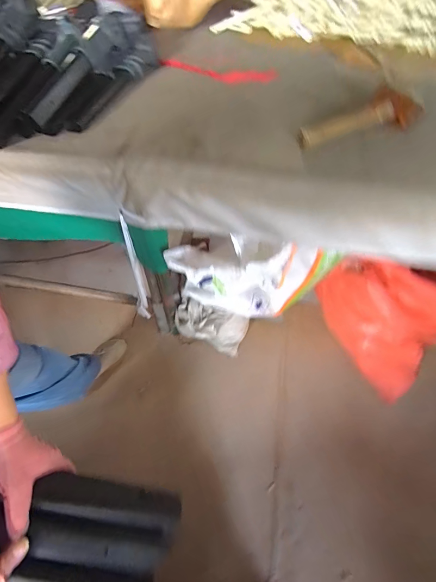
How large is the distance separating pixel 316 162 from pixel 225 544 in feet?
3.343

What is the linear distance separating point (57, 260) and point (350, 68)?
1.221m

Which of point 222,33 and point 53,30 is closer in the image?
point 53,30

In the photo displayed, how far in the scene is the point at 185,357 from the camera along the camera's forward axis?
1.153 meters

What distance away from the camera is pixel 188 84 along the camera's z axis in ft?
2.495

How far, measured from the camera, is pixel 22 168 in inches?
26.11

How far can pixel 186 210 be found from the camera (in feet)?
2.156

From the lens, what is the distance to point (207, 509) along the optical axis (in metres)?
0.936

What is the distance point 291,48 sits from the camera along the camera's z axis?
0.893 meters

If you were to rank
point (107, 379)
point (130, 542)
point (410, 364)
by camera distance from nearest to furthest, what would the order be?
point (130, 542), point (410, 364), point (107, 379)

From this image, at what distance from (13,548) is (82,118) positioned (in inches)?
30.56

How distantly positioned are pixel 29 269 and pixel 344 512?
1408mm

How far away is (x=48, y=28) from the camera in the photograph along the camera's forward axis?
0.761m

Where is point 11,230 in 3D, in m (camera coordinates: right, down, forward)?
(-0.626, -0.184, 0.925)

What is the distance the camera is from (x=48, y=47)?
0.731m

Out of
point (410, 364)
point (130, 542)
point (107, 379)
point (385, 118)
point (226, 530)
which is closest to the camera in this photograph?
point (130, 542)

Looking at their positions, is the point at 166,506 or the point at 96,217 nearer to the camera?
the point at 166,506

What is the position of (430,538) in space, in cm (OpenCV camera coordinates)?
(59.1, 68.8, 87.8)

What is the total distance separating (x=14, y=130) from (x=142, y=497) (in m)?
0.743

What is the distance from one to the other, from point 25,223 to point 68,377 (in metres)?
0.461

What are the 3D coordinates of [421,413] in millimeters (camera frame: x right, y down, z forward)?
(733, 441, 1138)

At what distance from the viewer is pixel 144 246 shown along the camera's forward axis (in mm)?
818

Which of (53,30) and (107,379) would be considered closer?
(53,30)
